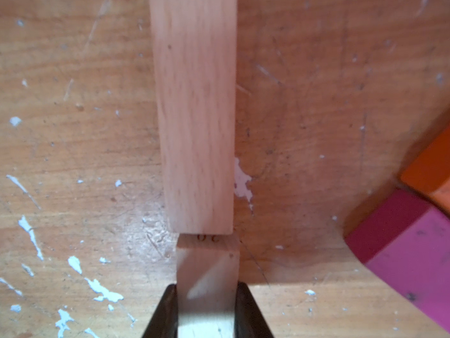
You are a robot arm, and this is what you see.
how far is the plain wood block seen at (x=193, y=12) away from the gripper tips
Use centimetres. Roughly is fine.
about 10 cm

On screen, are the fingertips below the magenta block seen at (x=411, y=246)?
yes

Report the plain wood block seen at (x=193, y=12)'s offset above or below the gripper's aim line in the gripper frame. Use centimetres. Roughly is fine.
10 cm up

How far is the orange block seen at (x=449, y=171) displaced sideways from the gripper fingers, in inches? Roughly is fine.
3 in right

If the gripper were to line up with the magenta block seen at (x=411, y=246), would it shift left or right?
right

